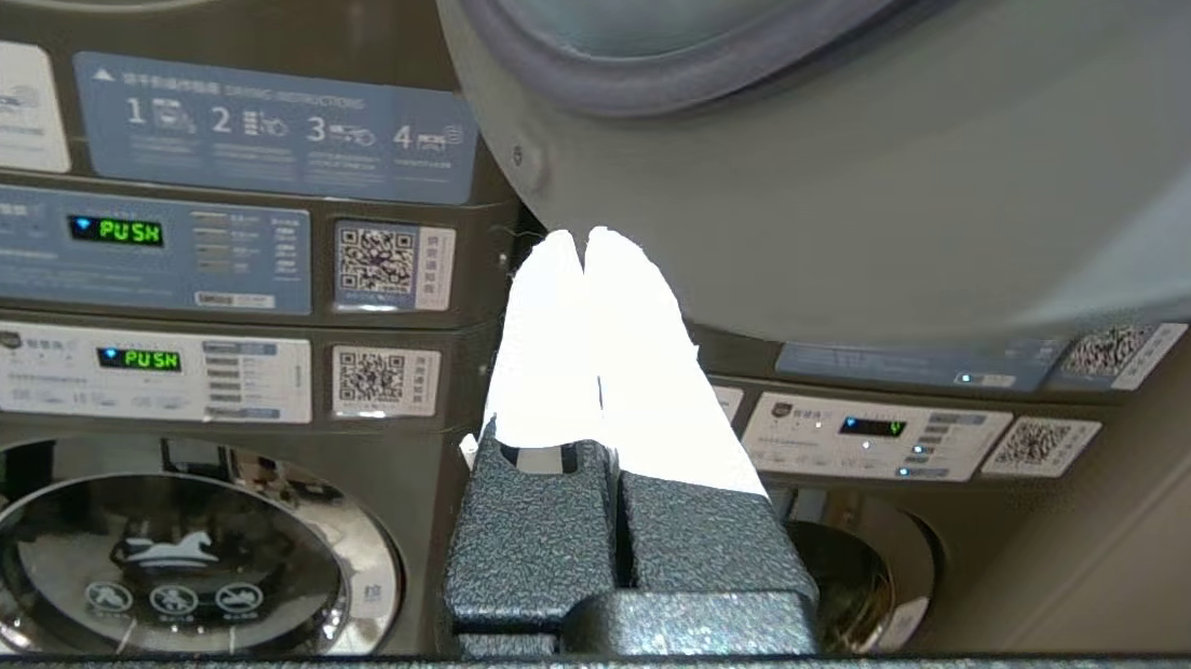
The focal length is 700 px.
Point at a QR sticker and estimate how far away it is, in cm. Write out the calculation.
Pixel: (391, 265)
Edges: (334, 265), (451, 265)
Apparent size = 451 - 334 = 117 px
True size ≈ 10.0 cm
Depth = focal length * true size / apparent size = 700 * 10.0 / 117 = 59.8 cm
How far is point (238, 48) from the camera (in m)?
0.488
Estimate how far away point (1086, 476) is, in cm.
81.4
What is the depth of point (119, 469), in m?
0.717
